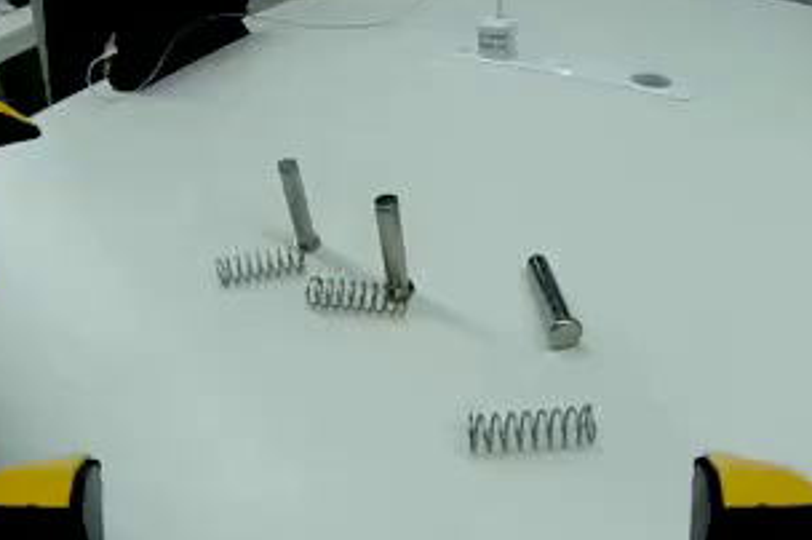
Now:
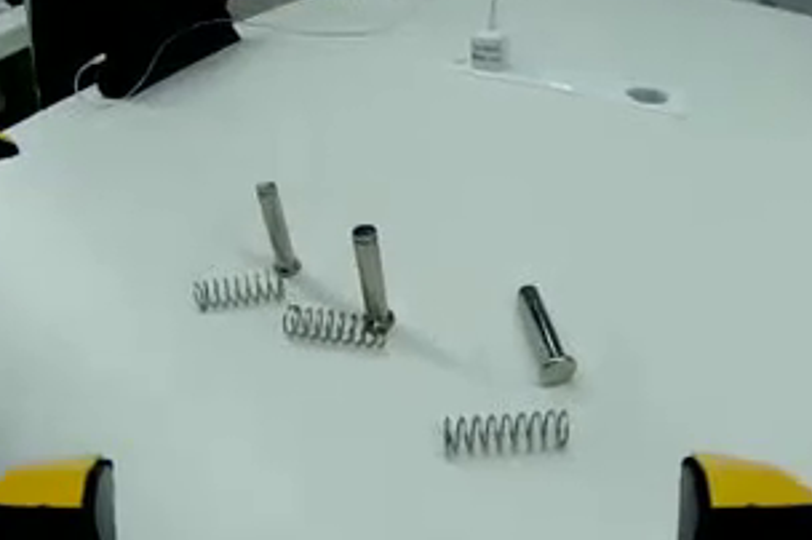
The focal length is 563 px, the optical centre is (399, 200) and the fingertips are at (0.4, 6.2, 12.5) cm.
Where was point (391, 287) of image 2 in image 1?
[410, 257]
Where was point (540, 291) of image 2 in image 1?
[548, 260]
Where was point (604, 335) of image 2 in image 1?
[609, 307]
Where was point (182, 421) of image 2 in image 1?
[203, 394]
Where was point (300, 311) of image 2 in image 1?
[322, 282]
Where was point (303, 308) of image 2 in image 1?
[325, 279]
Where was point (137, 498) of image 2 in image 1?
[138, 490]
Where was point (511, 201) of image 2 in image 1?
[521, 178]
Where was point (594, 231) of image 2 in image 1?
[600, 205]
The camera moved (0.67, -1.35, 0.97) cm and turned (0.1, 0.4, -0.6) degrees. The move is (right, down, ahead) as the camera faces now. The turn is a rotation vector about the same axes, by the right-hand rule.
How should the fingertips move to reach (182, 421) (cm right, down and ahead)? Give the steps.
Same point in image 1: (203, 394)
Lens distortion: too large to triangulate
Depth ≈ 23.9 cm
Right of the camera ≈ -10.3 cm
Down from the camera ≈ 10.5 cm
From the fingertips = (right, down, depth) − fingertips = (-10.3, 10.5, 23.9) − (0.4, 6.2, 12.5) = (-10.7, 4.3, 11.4) cm
Would the fingertips close on that exact spot? no
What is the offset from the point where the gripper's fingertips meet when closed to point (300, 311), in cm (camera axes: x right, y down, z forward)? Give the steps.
Same point in image 1: (322, 282)
Lens distortion: small
Without the rotation = (322, 282) rotated by (-0.1, -0.4, 0.6) degrees = (317, 282)
Parallax in y = 282 − 311 = -29 px
Pixels from centre = 282 − 200 = 82 px
Depth = (focal length × move down − pixels from centre × move ahead) ÷ parallax = (563 × (-1.35) − 82 × 0.97) ÷ (-29) = (-760.05 − 79.54) ÷ (-29) = -839.59 ÷ (-29) = 29.0 cm
Right of the camera ≈ -5.3 cm
Down from the camera ≈ 5.8 cm
From the fingertips = (right, down, depth) − fingertips = (-5.3, 5.8, 29.0) − (0.4, 6.2, 12.5) = (-5.7, -0.4, 16.5) cm
Would the fingertips close on that exact spot? no
